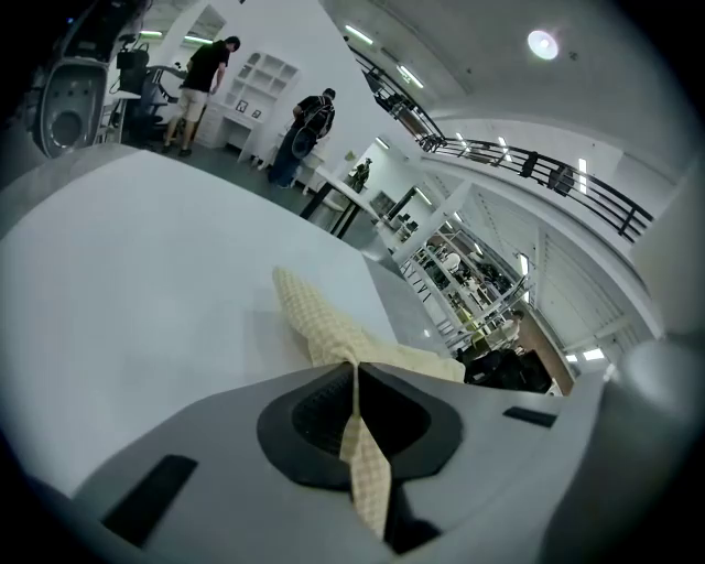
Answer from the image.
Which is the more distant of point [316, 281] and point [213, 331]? point [316, 281]
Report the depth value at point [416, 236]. ~3.4 metres
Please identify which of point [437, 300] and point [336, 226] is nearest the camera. point [336, 226]
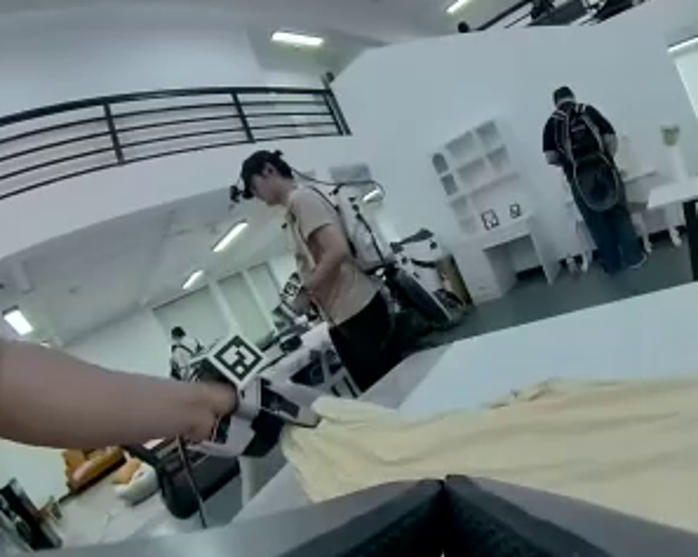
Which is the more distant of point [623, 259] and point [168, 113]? point [168, 113]
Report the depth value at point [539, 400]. ~0.4 metres
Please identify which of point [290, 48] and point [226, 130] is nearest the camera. point [226, 130]
